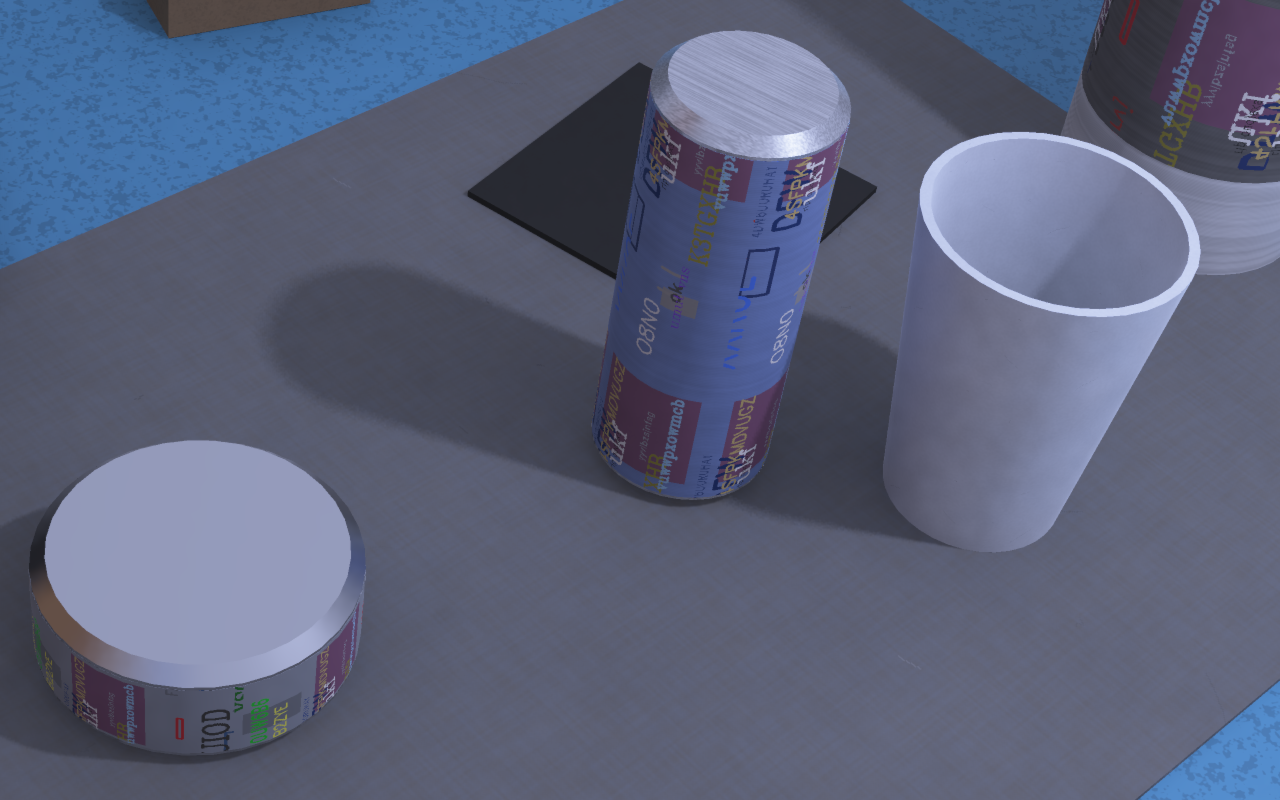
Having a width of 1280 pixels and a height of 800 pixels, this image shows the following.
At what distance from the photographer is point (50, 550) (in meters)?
0.595

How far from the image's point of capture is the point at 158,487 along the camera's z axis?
2.019 feet

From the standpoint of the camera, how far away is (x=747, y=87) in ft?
1.999

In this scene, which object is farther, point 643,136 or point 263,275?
point 263,275

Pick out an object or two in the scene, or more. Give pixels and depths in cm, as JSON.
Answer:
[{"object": "can", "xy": [716, 260], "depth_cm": 61.9}]

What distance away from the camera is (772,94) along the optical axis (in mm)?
608

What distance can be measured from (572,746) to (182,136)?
274mm

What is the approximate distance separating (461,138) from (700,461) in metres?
0.180

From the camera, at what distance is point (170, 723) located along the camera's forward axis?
23.02 inches

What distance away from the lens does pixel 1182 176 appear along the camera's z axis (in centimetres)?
77.1

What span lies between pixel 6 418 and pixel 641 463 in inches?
7.16

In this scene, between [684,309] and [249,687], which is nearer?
[249,687]

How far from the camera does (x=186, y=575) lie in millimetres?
595

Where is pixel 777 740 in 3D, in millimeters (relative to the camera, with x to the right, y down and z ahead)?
(37, 91, 628)

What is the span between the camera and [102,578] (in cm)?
59.1

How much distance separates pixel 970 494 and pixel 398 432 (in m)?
0.167

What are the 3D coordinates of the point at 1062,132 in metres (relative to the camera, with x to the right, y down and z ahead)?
(0.147, -0.093, 0.821)
